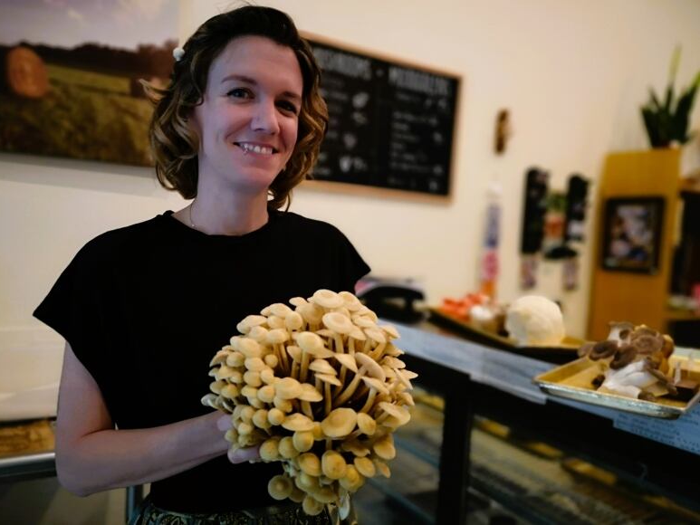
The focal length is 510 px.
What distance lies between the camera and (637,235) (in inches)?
130

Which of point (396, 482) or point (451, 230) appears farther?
point (451, 230)

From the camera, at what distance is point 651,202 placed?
3.23 m

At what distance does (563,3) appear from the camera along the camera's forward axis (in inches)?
122

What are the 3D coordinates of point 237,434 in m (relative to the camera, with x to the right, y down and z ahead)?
(-0.14, 0.21, 0.63)

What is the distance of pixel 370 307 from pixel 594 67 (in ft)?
8.16

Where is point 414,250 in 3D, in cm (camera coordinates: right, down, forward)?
(33, -6, 265)

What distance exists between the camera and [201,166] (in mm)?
943

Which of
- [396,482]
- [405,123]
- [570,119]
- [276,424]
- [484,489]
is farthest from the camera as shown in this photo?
[570,119]

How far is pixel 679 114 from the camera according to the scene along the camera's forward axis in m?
3.31

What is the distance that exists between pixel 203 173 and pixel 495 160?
232 centimetres

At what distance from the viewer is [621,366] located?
3.52 feet

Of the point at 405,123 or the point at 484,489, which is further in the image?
the point at 405,123

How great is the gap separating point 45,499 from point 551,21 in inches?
131

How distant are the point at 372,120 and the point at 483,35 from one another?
0.88 metres

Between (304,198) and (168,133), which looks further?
(304,198)

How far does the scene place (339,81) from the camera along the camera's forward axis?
7.68 ft

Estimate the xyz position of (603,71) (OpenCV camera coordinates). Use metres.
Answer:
(1.67, -1.26, 3.37)

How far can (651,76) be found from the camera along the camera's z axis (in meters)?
3.62

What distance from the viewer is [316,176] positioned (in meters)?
2.27

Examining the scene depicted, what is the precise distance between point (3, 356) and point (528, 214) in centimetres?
280

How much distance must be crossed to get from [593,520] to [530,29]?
8.52ft

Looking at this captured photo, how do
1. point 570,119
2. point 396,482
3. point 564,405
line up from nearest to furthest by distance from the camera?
point 564,405 < point 396,482 < point 570,119
